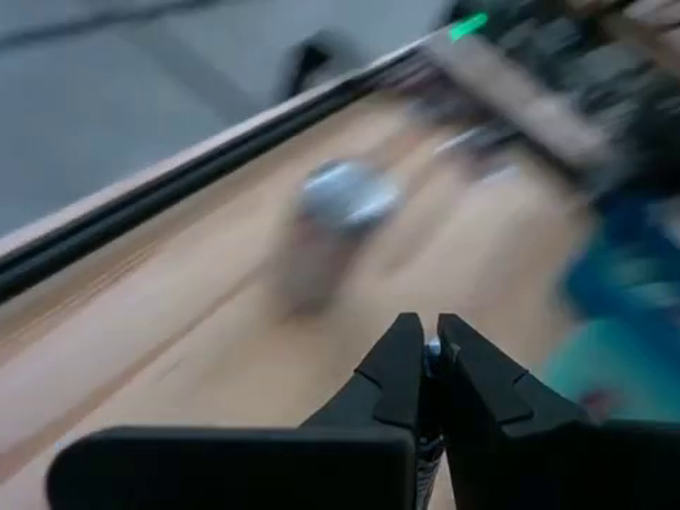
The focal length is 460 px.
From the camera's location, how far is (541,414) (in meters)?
0.060

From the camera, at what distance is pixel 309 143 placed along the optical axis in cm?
50.7

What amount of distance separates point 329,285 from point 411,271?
12.4 centimetres

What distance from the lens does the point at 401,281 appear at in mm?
437

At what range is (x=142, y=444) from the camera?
0.036 metres

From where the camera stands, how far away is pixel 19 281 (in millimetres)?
328

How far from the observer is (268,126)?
48.7cm

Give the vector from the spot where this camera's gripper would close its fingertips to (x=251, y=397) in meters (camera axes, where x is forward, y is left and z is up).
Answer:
(0.226, 0.084, -0.082)

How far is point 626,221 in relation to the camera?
22.22 inches

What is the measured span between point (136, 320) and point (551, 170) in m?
0.561

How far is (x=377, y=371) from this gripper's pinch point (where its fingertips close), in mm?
37

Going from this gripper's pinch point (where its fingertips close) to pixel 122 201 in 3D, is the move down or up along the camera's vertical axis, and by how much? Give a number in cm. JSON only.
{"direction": "up", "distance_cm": 6.2}

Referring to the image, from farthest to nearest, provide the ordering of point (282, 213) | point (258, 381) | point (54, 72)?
1. point (54, 72)
2. point (282, 213)
3. point (258, 381)

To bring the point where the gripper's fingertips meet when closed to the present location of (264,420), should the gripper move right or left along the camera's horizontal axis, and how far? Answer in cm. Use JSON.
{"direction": "left", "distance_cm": 7.4}

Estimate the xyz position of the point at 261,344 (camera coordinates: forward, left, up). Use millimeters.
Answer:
(359, 59, -69)

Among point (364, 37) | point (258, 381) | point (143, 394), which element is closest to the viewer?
point (143, 394)

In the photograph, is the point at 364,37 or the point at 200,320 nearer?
the point at 200,320

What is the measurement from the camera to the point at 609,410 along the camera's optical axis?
1.279 ft

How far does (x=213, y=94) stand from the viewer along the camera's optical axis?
181.6 centimetres

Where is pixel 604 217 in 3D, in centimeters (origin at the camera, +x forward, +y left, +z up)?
(58.6, -35.7, 5.1)

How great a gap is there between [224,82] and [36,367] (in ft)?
5.785

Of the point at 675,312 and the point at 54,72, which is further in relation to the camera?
the point at 54,72

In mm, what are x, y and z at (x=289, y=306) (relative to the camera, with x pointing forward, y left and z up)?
(383, 40, -42)

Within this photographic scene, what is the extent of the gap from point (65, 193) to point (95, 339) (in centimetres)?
122.9

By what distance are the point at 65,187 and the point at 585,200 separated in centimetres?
136.2

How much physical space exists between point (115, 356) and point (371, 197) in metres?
0.204

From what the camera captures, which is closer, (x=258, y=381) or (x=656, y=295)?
(x=258, y=381)
